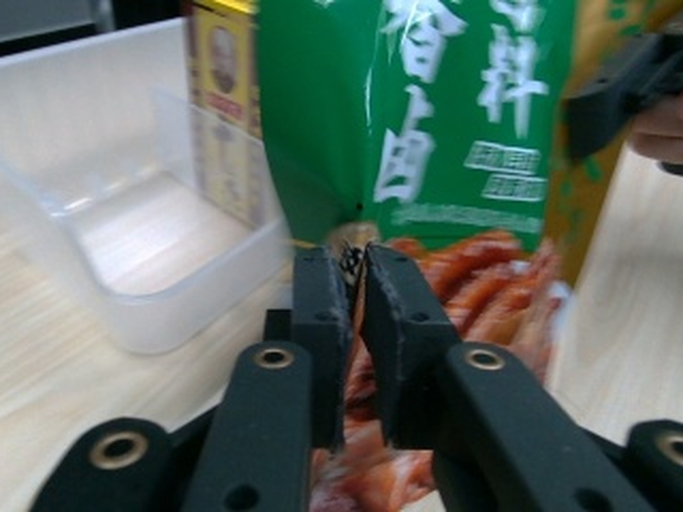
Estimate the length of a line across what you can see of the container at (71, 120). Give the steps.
True size ≈ 16.4 cm
Edges: (44, 50), (217, 316)
Apparent size = √((217 - 44)² + (316 - 50)²) = 317 px
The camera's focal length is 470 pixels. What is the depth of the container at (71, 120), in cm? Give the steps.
Depth = focal length · true size / apparent size = 470 · 16.4 / 317 = 24.3 cm
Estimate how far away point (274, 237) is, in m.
0.23
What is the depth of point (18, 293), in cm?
23.5
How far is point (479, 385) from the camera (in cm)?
6.4
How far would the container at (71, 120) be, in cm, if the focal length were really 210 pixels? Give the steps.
Depth = focal length · true size / apparent size = 210 · 16.4 / 317 = 10.9 cm
